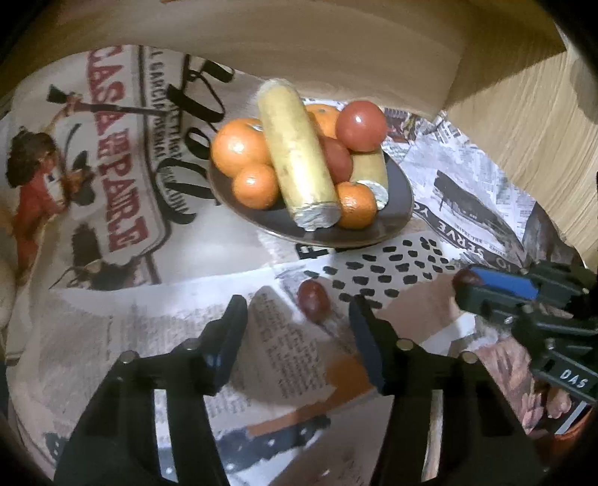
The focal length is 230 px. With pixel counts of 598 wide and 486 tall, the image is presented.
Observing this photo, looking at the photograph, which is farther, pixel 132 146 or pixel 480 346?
pixel 132 146

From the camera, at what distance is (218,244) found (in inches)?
6.18

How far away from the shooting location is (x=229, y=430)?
0.262 feet

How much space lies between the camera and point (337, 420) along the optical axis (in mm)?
91

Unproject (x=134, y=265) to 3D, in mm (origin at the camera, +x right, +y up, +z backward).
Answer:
(-118, -18, -133)

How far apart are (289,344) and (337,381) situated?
3.4 cm

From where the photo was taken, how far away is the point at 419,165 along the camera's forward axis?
282 mm

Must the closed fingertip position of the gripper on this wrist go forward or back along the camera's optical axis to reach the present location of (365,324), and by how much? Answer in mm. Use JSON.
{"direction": "back", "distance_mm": 38}

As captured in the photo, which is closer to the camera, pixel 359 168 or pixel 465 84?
pixel 359 168

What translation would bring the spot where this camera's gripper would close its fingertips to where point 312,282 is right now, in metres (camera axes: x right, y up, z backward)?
(0.008, 0.010, -0.006)

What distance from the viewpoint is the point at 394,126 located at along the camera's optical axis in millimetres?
362

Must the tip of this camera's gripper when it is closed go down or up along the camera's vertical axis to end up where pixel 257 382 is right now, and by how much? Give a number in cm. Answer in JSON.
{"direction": "down", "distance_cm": 3.9}

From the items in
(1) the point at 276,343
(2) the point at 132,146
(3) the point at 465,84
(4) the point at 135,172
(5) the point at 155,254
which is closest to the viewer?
(1) the point at 276,343

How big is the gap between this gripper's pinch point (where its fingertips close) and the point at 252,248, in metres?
0.053

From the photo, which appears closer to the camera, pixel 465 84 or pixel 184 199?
pixel 184 199

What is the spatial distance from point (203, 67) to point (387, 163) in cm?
22.5

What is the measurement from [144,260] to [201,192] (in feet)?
0.260

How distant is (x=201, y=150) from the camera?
227 mm

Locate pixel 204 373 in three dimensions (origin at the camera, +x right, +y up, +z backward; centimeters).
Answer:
(-3.3, -4.6, -6.5)

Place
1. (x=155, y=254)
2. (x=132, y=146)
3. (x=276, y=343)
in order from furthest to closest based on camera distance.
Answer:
(x=132, y=146) → (x=155, y=254) → (x=276, y=343)

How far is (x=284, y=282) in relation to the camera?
14.8 centimetres

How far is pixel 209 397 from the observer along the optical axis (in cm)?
9.0

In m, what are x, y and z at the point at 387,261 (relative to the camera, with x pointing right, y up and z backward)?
(0.068, -0.016, -0.168)

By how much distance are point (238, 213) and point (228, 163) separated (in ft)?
0.151

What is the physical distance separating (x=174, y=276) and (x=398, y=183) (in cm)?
21.6

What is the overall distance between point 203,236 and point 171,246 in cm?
2.6

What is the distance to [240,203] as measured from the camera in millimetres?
160
